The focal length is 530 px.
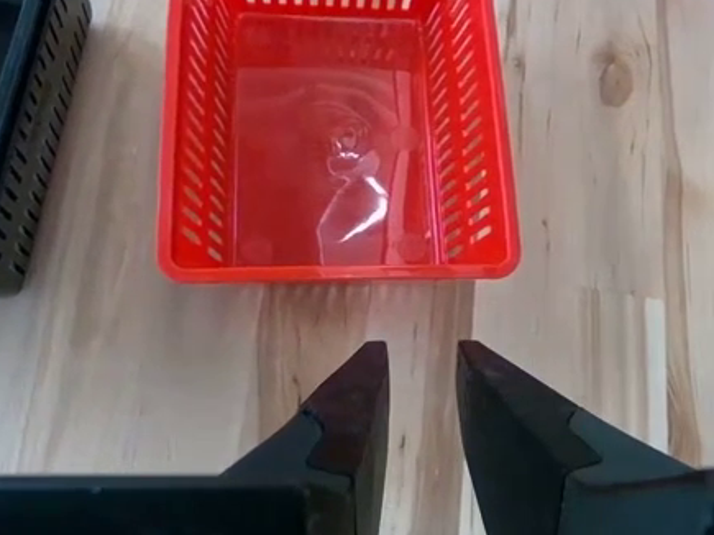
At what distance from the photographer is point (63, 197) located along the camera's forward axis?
0.728 ft

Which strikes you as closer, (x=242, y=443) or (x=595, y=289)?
(x=242, y=443)

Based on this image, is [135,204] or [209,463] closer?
[209,463]

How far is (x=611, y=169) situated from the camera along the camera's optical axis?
24.4 cm

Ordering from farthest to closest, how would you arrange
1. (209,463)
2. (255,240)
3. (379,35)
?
(379,35) > (255,240) > (209,463)

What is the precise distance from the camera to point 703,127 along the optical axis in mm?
253

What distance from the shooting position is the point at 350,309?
0.218 metres

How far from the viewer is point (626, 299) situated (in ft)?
0.749

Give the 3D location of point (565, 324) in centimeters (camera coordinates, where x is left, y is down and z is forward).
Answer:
(-9.0, 2.4, 22.3)

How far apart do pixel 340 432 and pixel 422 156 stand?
187mm

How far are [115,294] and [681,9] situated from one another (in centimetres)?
30.8

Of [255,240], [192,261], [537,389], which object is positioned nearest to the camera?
[537,389]

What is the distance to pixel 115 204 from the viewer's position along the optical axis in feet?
0.730

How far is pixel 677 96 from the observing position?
25.7 cm

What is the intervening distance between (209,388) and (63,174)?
0.354 feet

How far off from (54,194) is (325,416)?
0.650ft

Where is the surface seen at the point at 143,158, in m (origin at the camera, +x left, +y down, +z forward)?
(0.090, -0.046, 0.229)

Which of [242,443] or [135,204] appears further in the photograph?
[135,204]

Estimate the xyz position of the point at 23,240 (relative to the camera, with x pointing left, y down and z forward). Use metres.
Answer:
(0.125, -0.010, 0.205)

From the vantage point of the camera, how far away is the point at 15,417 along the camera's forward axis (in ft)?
0.653

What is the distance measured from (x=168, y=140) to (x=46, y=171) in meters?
0.080

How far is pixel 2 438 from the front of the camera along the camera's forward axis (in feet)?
0.646
